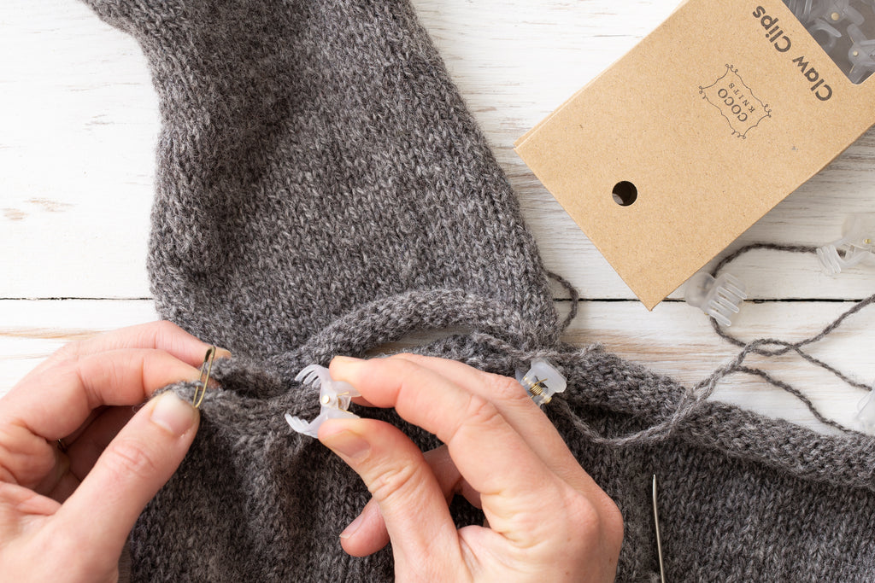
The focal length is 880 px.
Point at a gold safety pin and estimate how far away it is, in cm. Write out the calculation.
Pixel: (204, 376)
Edge pixels: (195, 408), (213, 346)
Apparent span = √((213 - 195)² + (408 - 346)²) = 65 px
Physical span ≈ 2.2 cm
Depth = focal length · physical span / apparent span = 880 · 2.2 / 65 = 29.8 cm
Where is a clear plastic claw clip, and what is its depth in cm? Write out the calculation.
Pixel: (327, 399)
Edge pixels: (307, 434), (333, 379)
Apparent span = √((333 - 307)² + (434 - 379)²) = 61 px
Physical span ≈ 2.1 cm
Depth = focal length · physical span / apparent span = 880 · 2.1 / 61 = 30.3 cm
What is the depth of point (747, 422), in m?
0.344
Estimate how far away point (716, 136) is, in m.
0.325
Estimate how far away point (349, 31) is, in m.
0.344
